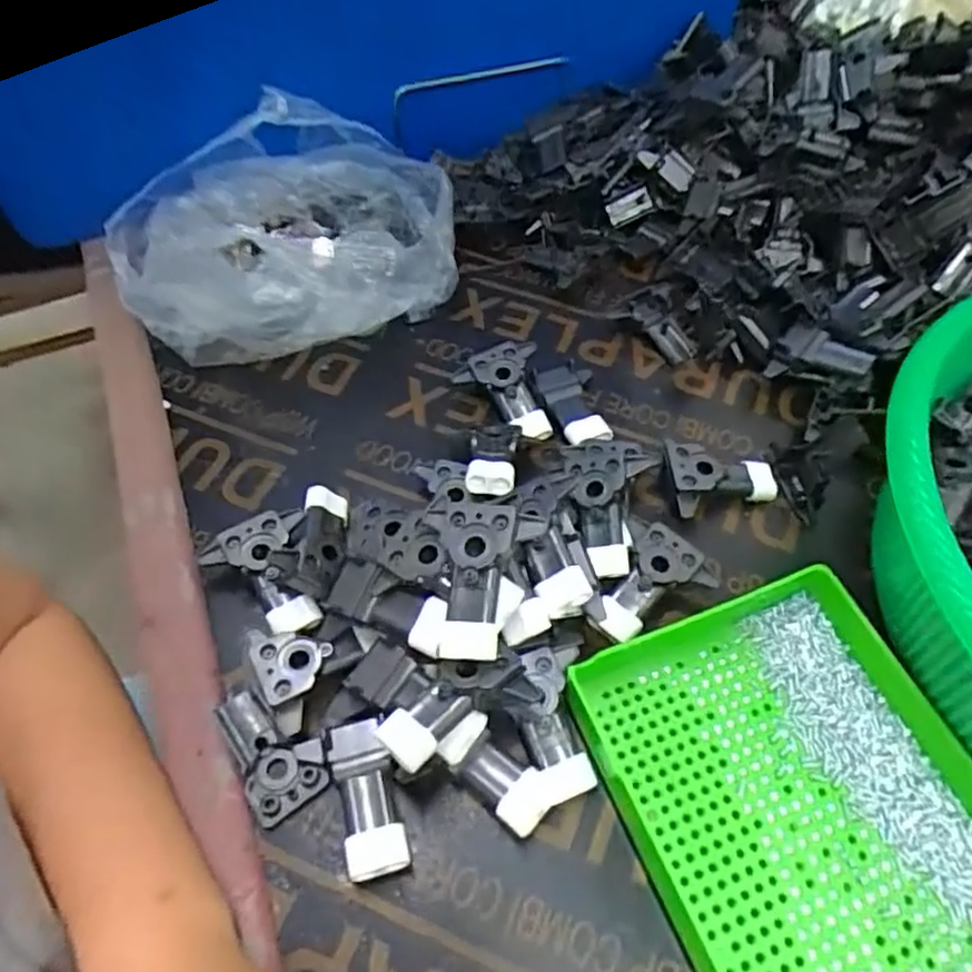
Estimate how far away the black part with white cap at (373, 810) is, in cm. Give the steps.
Endpoints: (349, 724), (381, 877)
Real size ~ 7.0 cm
Apparent size = sqrt((381 - 349)**2 + (877 - 724)**2) = 156 px
Focal length ~ 720 px
Depth = focal length * real size / apparent size = 720 * 7.0 / 156 = 32.3 cm
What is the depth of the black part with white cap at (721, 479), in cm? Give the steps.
Endpoints: (670, 480), (776, 480)
Real size ~ 6.2 cm
Apparent size = 776 - 670 = 106 px
Depth = focal length * real size / apparent size = 720 * 6.2 / 106 = 42.1 cm
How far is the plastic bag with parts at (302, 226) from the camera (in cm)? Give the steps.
Endpoints: (104, 226), (453, 226)
Real size ~ 23.2 cm
Apparent size = 453 - 104 = 349 px
Depth = focal length * real size / apparent size = 720 * 23.2 / 349 = 47.9 cm
